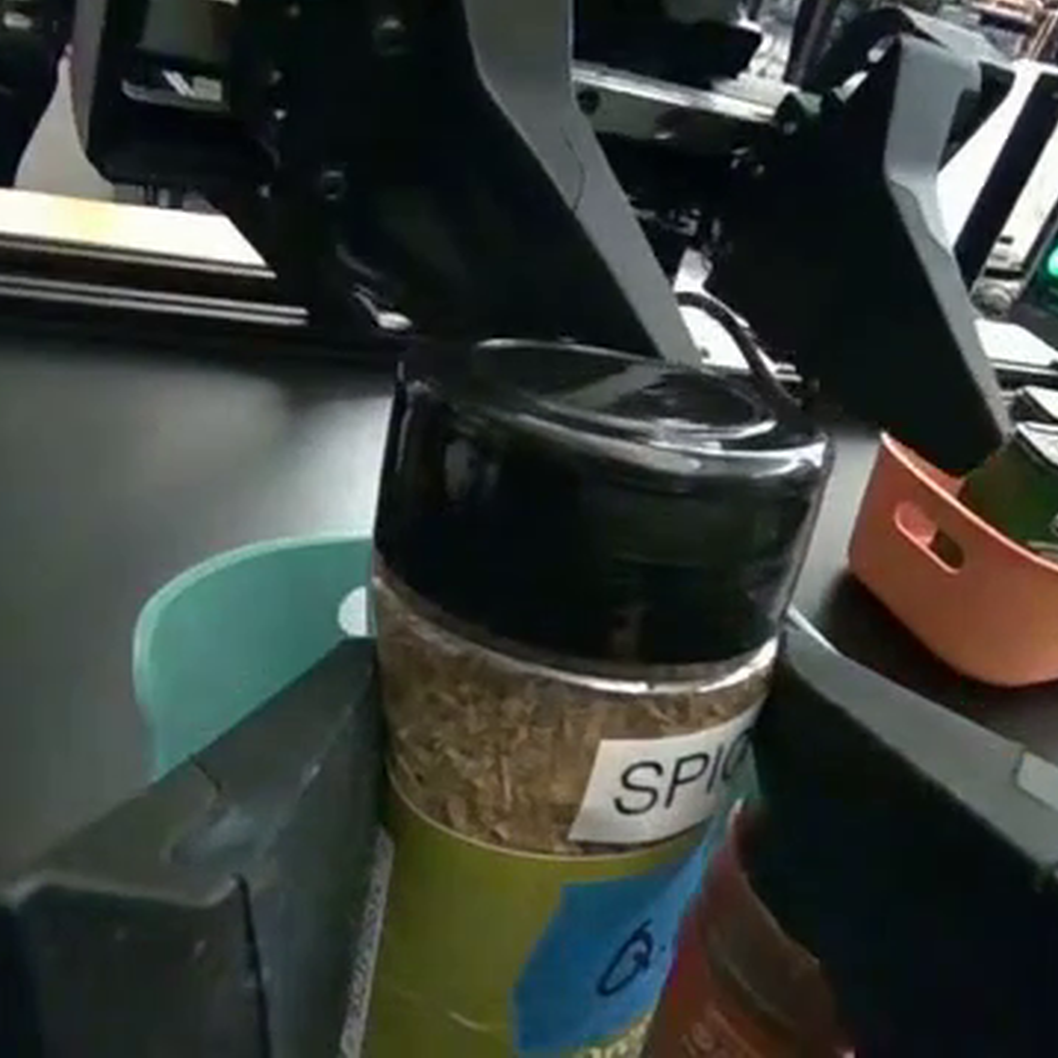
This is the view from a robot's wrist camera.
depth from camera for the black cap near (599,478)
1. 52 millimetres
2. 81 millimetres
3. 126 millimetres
2
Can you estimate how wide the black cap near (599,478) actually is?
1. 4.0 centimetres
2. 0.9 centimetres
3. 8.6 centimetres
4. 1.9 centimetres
1
